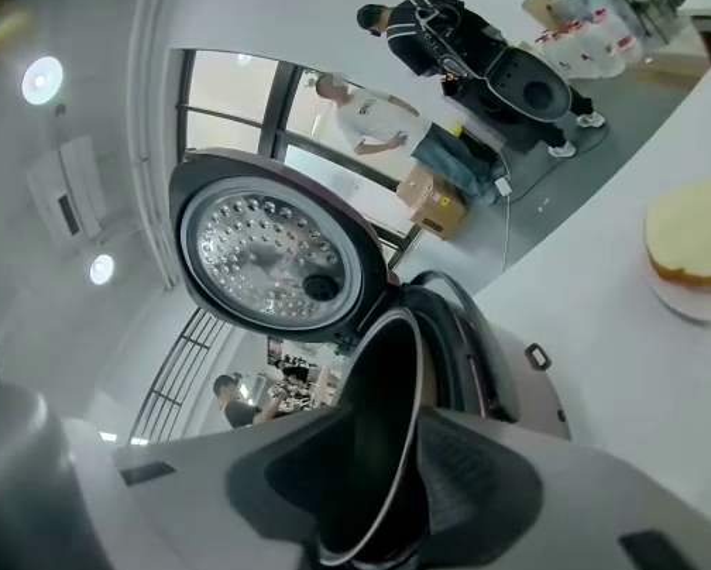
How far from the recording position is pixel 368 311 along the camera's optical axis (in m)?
0.215

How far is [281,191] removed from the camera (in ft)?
0.609

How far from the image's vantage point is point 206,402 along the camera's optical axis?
3.266 meters

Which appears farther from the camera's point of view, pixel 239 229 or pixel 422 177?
pixel 422 177

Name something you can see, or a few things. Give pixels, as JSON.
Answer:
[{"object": "small white plate", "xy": [699, 305]}]

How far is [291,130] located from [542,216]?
3.101 metres

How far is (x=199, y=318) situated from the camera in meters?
4.371

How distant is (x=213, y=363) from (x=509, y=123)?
18.183 ft

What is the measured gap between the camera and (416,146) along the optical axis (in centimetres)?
157.6

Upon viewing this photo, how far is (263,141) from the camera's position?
2.720 meters

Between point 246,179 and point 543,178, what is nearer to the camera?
point 246,179

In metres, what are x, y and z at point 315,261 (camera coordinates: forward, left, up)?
(0.190, 0.036, 0.021)

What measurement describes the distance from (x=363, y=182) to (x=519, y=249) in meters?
2.408

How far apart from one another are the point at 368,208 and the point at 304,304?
3257mm

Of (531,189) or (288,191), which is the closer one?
(288,191)

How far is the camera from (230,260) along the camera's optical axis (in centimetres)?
20.4

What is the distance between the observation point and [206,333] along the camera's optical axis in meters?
4.240

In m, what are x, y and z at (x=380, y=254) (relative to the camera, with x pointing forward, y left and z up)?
(0.198, -0.023, 0.029)
